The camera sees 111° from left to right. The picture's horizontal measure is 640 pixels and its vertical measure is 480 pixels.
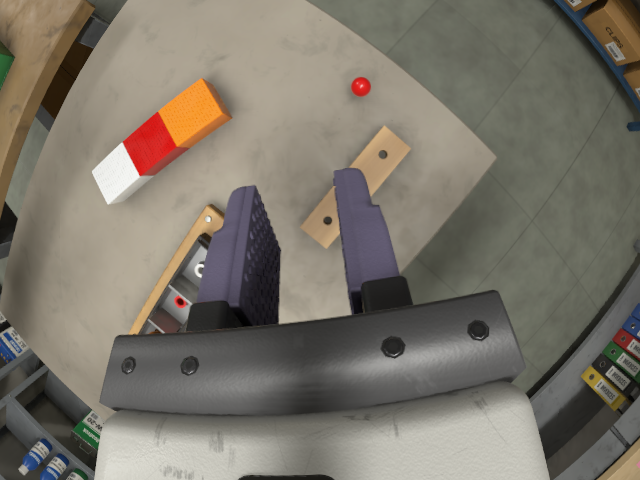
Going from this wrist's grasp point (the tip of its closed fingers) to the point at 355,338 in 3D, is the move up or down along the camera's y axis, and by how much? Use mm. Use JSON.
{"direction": "down", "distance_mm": 30}

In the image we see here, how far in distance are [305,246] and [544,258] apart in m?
1.285

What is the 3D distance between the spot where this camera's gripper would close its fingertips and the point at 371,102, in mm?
330

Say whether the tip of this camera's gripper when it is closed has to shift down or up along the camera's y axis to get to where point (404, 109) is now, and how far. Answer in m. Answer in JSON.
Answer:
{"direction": "up", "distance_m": 0.162}

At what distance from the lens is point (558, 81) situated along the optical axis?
1.061 metres

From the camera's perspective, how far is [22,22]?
327 mm

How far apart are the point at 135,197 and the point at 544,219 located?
4.779 feet

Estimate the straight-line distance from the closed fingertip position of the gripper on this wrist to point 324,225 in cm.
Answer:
29.5

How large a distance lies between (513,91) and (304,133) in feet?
3.772

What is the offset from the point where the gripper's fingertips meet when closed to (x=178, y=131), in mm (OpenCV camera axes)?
(-175, -129, 252)

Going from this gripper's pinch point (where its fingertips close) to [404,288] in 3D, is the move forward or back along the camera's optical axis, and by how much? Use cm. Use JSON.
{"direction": "back", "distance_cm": 5.5}

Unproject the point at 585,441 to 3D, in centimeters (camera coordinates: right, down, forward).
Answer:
(163.0, 123.7, 129.4)

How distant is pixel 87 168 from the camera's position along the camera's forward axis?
441 mm

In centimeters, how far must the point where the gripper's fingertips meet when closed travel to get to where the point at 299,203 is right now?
31.1

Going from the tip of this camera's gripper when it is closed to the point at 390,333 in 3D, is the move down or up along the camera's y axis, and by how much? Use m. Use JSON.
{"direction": "down", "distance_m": 0.029}

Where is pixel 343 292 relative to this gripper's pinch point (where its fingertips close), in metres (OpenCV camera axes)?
(0.039, 0.084, 0.332)

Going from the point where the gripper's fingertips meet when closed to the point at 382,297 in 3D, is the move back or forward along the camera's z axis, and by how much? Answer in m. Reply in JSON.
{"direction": "back", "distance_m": 0.056}

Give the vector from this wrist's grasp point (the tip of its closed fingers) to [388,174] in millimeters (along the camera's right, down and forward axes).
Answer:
(93, -73, 276)

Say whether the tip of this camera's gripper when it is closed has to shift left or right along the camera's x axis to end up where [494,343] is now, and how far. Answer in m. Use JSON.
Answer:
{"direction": "right", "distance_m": 0.041}

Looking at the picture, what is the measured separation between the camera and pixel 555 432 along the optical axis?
132.0 cm
